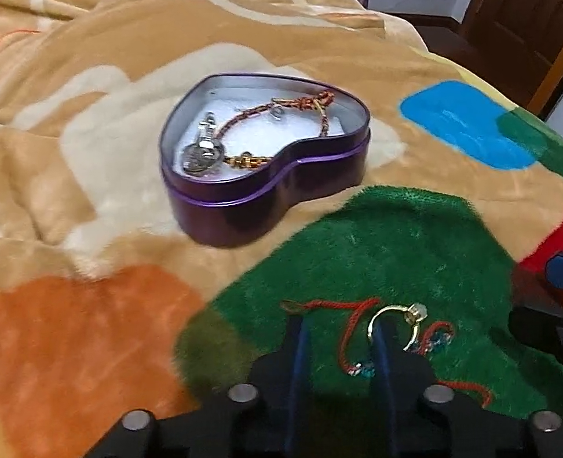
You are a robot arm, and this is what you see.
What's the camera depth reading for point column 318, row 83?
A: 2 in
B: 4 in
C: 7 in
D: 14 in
C
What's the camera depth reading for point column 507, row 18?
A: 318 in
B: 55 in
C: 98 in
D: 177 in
B
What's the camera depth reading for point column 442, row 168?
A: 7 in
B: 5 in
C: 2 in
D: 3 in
A
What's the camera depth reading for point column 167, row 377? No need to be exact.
4 in
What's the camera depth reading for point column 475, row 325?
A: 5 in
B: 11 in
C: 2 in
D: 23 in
A
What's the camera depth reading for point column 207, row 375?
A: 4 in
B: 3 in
A
